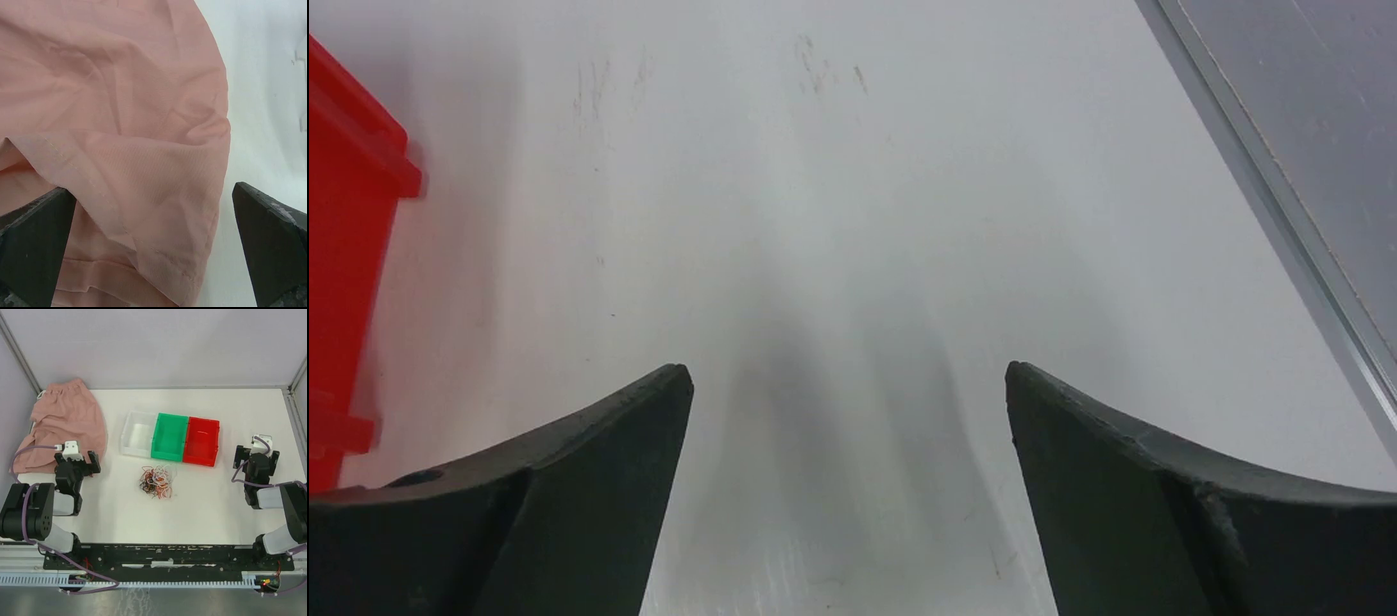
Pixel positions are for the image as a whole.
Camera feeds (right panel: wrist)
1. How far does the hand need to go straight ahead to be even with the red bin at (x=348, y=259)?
3.9 cm
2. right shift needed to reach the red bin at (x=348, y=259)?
No
